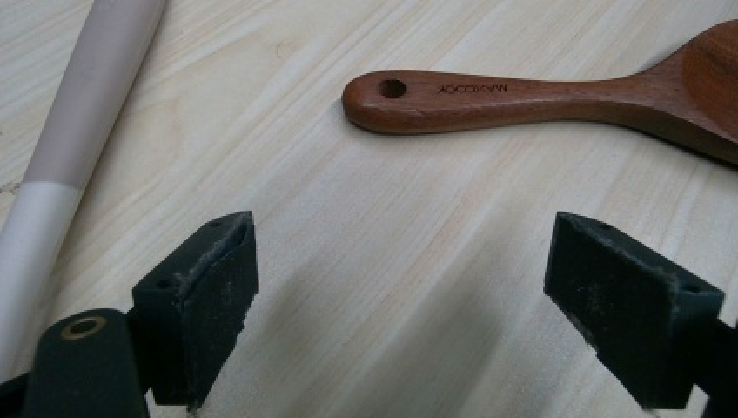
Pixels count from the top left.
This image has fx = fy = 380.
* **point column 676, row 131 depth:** 13.9 cm.
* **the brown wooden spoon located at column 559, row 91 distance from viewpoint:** 13.7 cm.
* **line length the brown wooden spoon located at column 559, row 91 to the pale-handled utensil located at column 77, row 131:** 16.4 cm.
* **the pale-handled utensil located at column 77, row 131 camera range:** 11.8 cm.
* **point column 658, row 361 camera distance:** 6.4 cm.
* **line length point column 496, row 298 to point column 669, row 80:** 10.8 cm.
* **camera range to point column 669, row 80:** 14.1 cm.
